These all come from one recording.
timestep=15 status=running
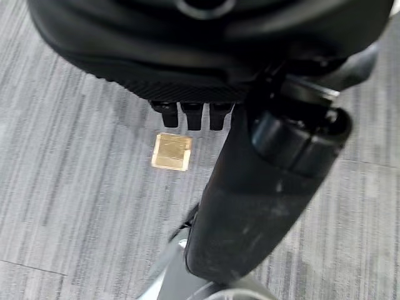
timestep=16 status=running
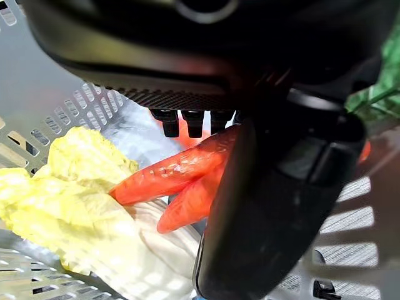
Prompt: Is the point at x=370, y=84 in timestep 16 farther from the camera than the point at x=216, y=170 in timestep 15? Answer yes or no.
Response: no

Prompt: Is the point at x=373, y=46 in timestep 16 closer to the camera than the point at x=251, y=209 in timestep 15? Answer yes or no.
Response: yes

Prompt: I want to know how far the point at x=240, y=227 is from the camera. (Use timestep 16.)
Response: 69 millimeters

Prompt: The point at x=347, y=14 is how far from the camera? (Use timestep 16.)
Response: 36 millimeters

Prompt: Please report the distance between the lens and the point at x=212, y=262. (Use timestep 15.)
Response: 97 millimeters

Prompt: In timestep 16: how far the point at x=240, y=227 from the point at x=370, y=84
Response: 58 millimeters

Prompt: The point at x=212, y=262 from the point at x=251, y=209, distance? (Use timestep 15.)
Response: 49 millimeters

